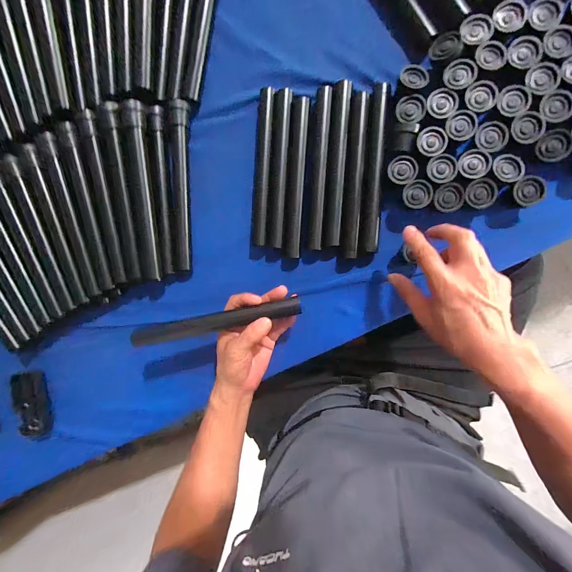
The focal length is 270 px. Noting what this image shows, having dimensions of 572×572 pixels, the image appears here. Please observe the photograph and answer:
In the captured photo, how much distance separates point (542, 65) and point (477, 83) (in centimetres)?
6.8

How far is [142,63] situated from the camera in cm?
38.6

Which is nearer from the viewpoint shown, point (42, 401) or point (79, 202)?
point (79, 202)

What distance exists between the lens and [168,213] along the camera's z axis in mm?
409

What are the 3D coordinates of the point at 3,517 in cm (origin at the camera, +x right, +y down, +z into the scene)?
(-93.1, 76.1, 87.9)

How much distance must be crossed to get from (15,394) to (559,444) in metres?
0.753

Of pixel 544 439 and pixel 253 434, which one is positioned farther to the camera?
pixel 253 434

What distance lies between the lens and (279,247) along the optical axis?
39.0 centimetres

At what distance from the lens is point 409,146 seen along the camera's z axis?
13.38 inches

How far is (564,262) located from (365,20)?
1.072 metres

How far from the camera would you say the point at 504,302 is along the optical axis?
27.0cm

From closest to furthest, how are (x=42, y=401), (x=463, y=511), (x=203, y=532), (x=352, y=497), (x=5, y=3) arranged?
(x=463, y=511) → (x=352, y=497) → (x=203, y=532) → (x=5, y=3) → (x=42, y=401)

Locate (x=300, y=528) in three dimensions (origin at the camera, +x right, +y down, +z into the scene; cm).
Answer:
(1.2, 19.9, 21.9)

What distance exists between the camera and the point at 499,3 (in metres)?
0.314

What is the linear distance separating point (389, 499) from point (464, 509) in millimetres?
55

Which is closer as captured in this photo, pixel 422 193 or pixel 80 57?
pixel 422 193

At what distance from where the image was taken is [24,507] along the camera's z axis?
0.913 m

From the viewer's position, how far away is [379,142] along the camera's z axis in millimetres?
356

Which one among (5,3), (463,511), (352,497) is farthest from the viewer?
(5,3)

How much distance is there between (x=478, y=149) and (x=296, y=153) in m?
0.226

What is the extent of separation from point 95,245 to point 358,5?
0.507 meters

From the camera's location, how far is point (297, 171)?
1.235ft

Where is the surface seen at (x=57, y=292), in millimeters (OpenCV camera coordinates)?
(-357, 10, 416)
